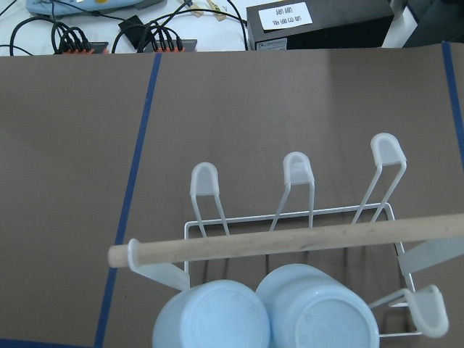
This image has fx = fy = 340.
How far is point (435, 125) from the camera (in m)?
0.408
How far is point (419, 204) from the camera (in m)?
0.373
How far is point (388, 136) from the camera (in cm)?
24.1
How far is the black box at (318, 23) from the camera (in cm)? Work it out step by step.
Actual span ≈ 23.1 cm
Opposite edges: (247, 25), (391, 22)
Apparent span = sqrt((391 - 247)^2 + (25 - 22)^2) = 144 px
Distance from the camera = focal length * actual span / apparent span = 340 * 23.1 / 144 = 54.5 cm
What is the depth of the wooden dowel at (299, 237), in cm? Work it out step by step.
Actual span ≈ 1.3 cm
Opposite edges: (299, 228), (301, 250)
Apparent span = sqrt((301 - 299)^2 + (250 - 228)^2) = 22 px
Distance from the camera = focal length * actual span / apparent span = 340 * 1.3 / 22 = 20.1 cm
